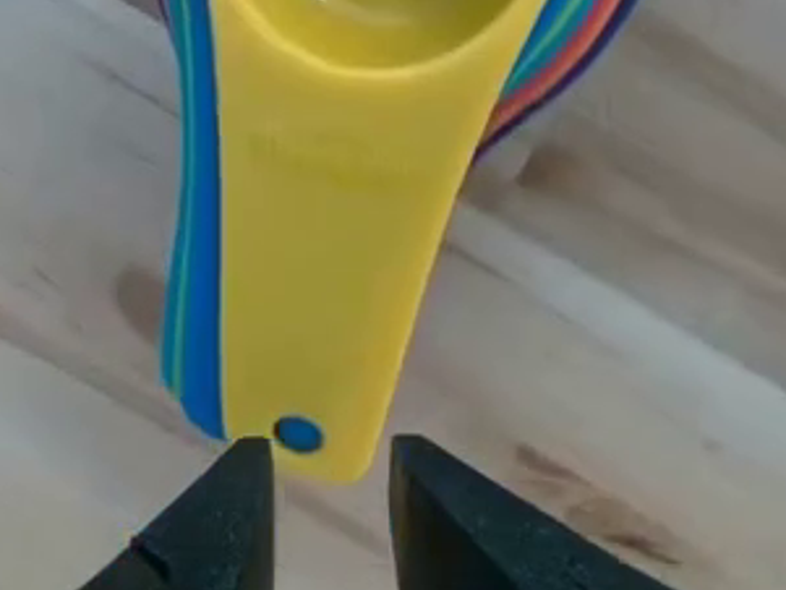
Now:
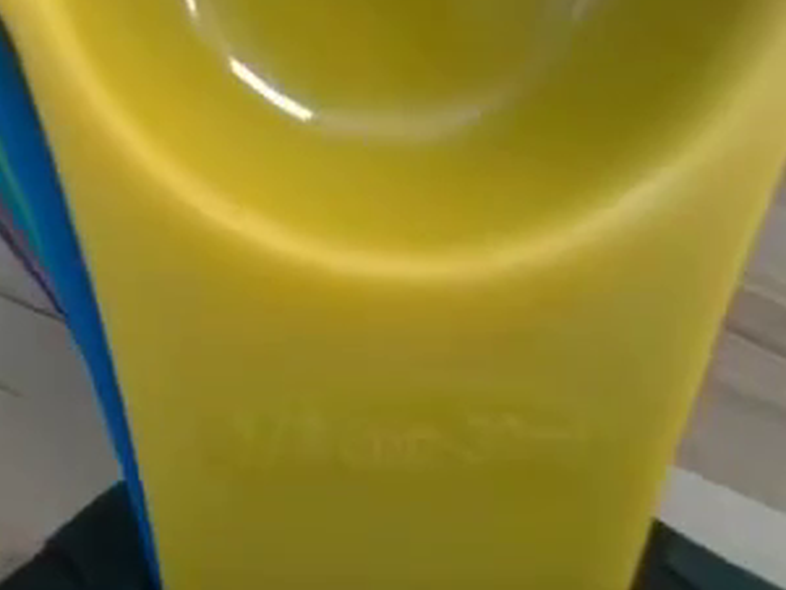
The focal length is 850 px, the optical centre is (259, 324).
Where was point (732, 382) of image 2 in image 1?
[622, 210]
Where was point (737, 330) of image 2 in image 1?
[629, 172]
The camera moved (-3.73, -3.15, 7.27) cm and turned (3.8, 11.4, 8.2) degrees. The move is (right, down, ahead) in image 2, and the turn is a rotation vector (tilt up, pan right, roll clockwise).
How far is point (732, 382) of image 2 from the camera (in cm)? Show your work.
In image 1: (622, 210)
Lens distortion: small
Without the rotation = (622, 210) rotated by (-3.8, -11.4, -8.2) degrees = (420, 236)
Parallax in x = 420 - 732 = -312 px
Pixels from centre = 420 - 259 = 161 px
Depth = (focal length × move right - pixels from centre × move ahead) / parallax = (850 × (-3.73) - 161 × 7.27) / (-312) = (-3170.5 - 1170.47) / (-312) = -4340.97 / (-312) = 13.9 cm
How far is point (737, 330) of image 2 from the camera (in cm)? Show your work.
In image 1: (629, 172)
Lens distortion: small
Without the rotation = (629, 172) rotated by (-3.8, -11.4, -8.2) degrees = (420, 201)
Parallax in x = 420 - 737 = -317 px
Pixels from centre = 420 - 259 = 161 px
Depth = (focal length × move right - pixels from centre × move ahead) / parallax = (850 × (-3.73) - 161 × 7.27) / (-317) = (-3170.5 - 1170.47) / (-317) = -4340.97 / (-317) = 13.7 cm
